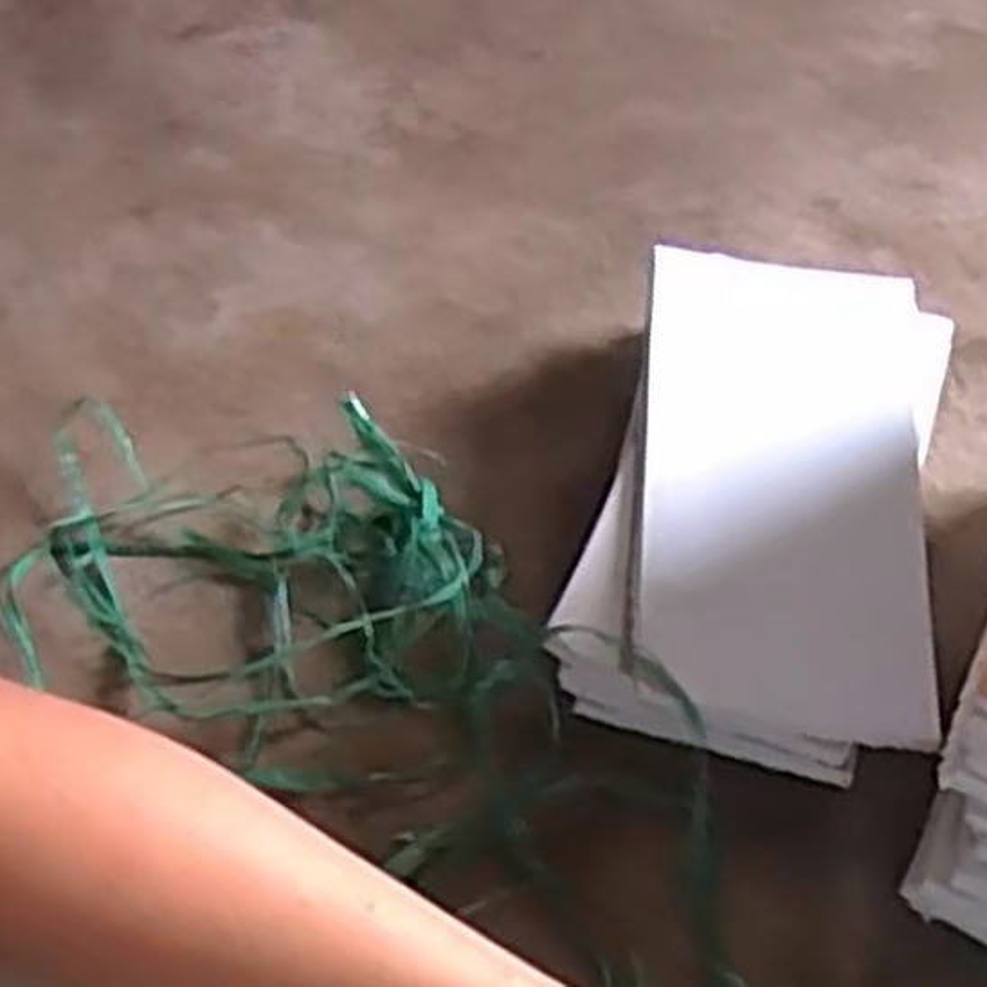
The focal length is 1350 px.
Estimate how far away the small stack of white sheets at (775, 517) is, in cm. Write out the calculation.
Opposite edges: (751, 259), (751, 760)
Real span ≈ 25.8 cm
Span in pixels = 760 - 259 = 501 px
Depth = focal length · real span / span in pixels = 1350 · 25.8 / 501 = 69.5 cm
